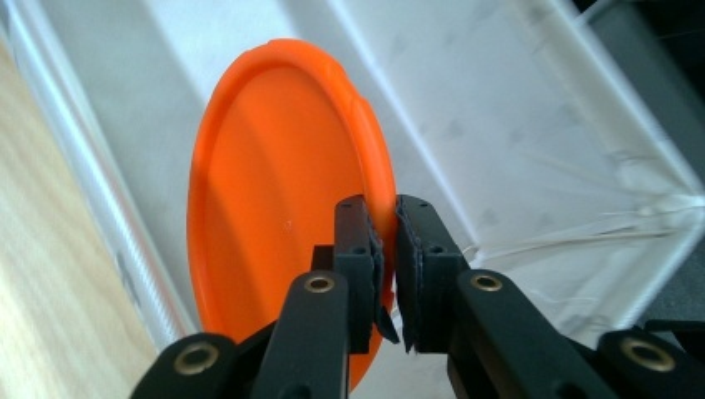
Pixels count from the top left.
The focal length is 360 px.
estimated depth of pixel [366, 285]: 77 mm.
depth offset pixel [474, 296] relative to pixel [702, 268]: -1532 mm.
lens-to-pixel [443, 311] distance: 78 mm.
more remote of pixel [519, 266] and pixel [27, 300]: Pixel [519, 266].
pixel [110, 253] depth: 265 mm.
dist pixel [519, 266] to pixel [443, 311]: 267 mm.
